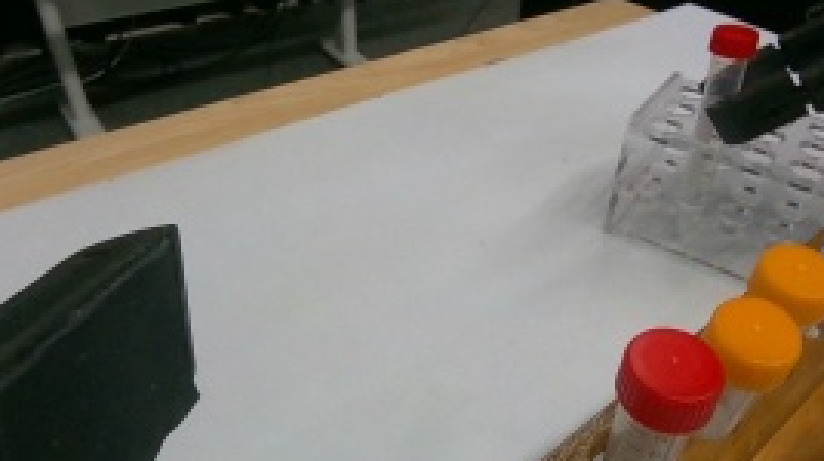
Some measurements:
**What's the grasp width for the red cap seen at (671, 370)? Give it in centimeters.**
2.0 cm

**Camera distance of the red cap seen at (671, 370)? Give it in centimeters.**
13.7 cm

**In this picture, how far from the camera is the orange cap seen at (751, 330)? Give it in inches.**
6.1 in

